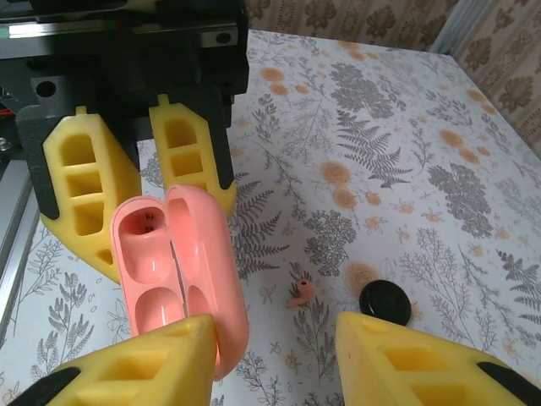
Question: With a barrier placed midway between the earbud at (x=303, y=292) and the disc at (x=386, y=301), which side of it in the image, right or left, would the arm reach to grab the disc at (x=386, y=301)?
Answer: right

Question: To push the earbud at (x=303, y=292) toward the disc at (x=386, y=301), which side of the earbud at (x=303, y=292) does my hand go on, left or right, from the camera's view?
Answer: left

